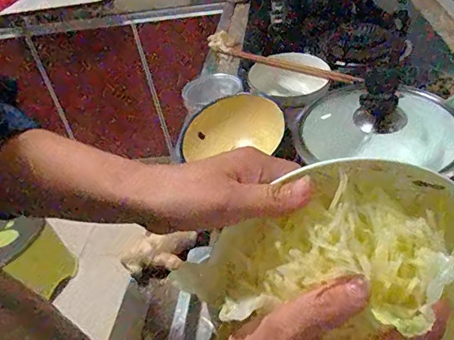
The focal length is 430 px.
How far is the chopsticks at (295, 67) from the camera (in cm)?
64.3
